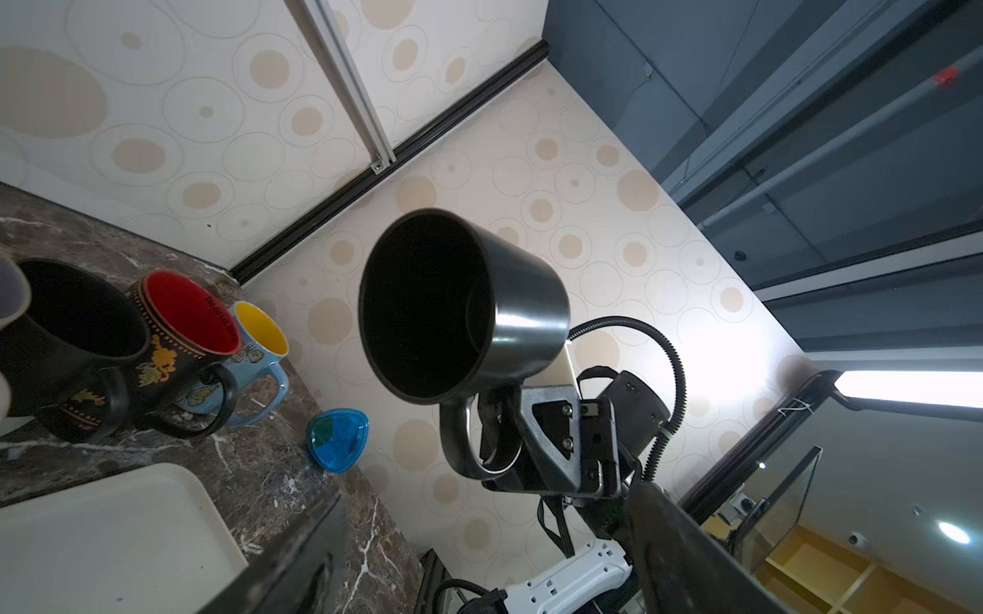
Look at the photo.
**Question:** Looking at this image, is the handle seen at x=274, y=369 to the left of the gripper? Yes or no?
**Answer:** Yes

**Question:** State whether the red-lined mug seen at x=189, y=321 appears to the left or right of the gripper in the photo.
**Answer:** Left

